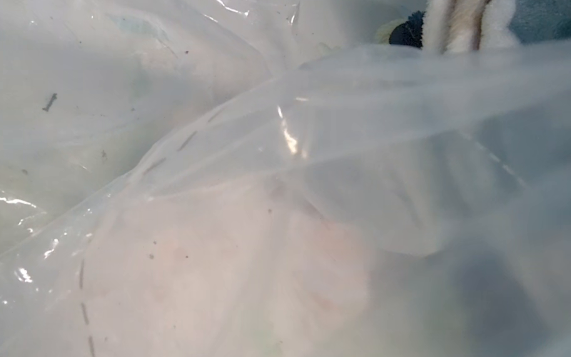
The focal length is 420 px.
Operator: How far away does the surface at (x=279, y=55) sit from the point where this was shot (inches)? Leave out the unit.
Robot: 13.9
Operator: Which one is farther, camera-wise: the surface at (x=164, y=126) or the surface at (x=178, y=272)?
Robot: surface at (x=164, y=126)
Operator: distance camera the surface at (x=9, y=100)
[inches] Leave out the unit.
Robot: 7.8
Operator: What's the 3D distance the surface at (x=164, y=126) to the surface at (x=279, y=55) (inches)? Leave out the unit.
Robot: 5.2
